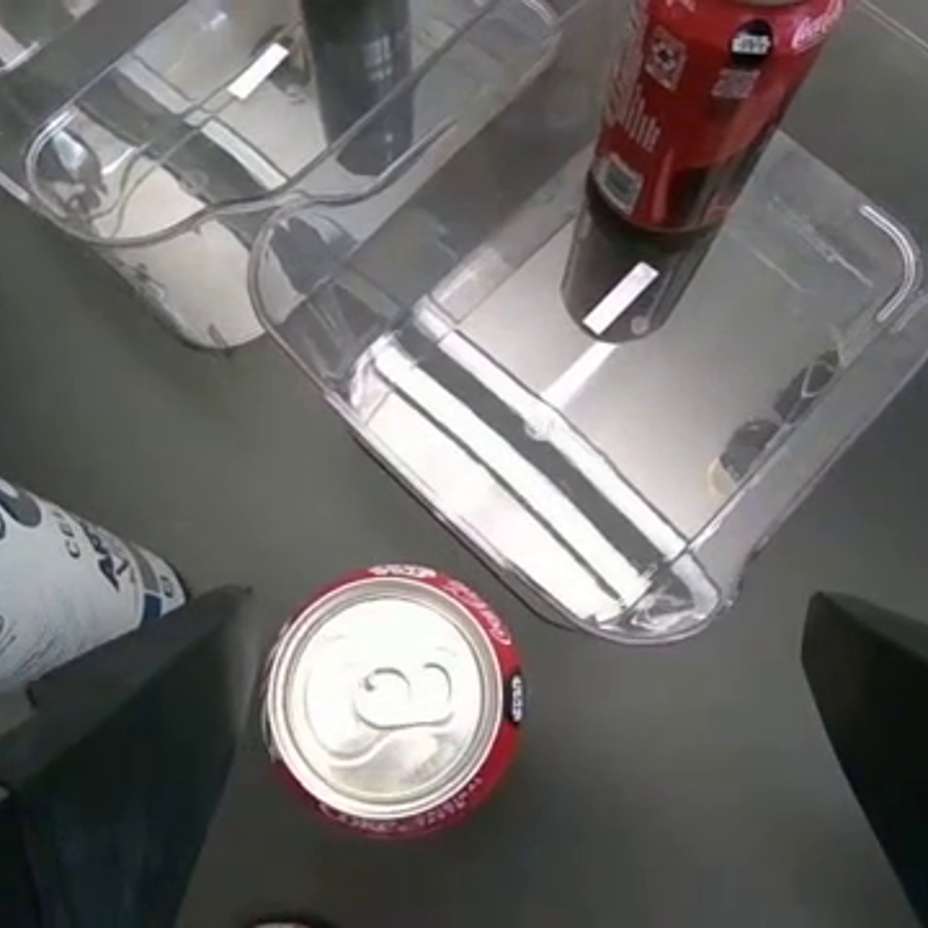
**Question:** Alignment to the red can @ x=387, y=702, two components please: lateral and vertical.
**Answer:** Left by 2.6cm, down by 6.3cm

**Question:** Looking at this photo, what's the depth of the red can @ x=387, y=702?
**Answer:** 19.3cm

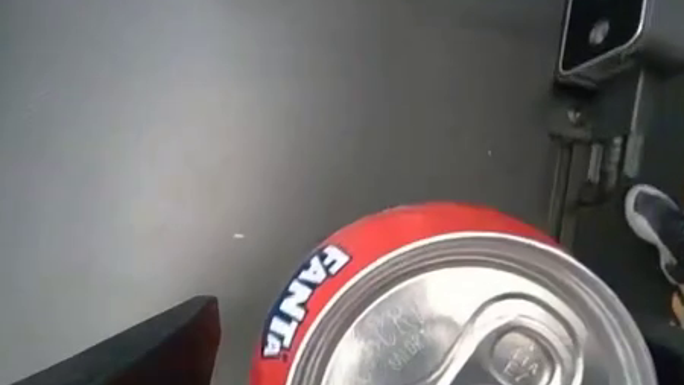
**Question:** Looking at this photo, what's the depth of the red Fanta can?
**Answer:** 6.7cm

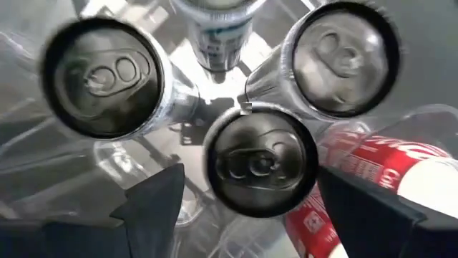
**Question:** Looking at this photo, what's the depth of the dark can @ x=261, y=159?
**Answer:** 10.4cm

